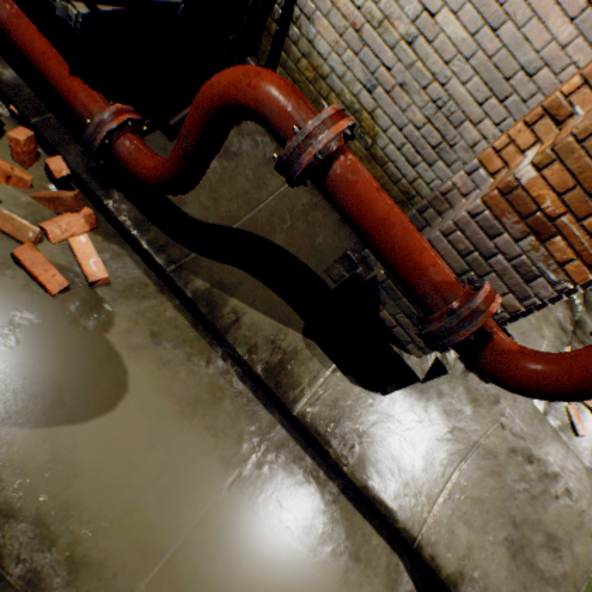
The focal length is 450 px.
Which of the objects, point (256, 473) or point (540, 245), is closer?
point (540, 245)

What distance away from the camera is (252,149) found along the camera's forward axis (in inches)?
138

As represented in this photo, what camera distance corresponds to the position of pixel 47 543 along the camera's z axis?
202 centimetres

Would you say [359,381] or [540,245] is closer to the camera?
[540,245]

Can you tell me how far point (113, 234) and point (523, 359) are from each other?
2.53 m

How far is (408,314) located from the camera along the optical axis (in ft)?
9.84

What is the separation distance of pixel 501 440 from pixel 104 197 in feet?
11.3

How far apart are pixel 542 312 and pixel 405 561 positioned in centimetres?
314

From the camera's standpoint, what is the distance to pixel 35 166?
9.61 ft

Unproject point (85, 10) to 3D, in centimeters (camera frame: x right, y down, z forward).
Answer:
(-105, -140, 237)

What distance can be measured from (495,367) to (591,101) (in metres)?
1.32

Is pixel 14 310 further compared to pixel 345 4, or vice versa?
pixel 345 4

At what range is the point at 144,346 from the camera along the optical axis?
2.75 meters

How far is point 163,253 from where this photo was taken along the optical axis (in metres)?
2.98

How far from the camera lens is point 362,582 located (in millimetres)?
2770

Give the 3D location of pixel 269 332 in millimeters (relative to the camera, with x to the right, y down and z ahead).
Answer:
(-189, 269, 3126)

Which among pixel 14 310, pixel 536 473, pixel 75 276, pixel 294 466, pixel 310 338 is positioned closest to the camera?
pixel 14 310

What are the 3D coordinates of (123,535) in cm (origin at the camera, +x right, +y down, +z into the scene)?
(-90, 125, 220)

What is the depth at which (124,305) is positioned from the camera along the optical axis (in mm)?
2803

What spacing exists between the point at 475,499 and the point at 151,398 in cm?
257

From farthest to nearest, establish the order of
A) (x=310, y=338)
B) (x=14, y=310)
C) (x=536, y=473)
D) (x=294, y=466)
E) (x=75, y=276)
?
(x=536, y=473), (x=310, y=338), (x=294, y=466), (x=75, y=276), (x=14, y=310)

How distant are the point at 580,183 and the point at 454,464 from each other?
2215mm

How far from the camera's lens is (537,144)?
241 centimetres
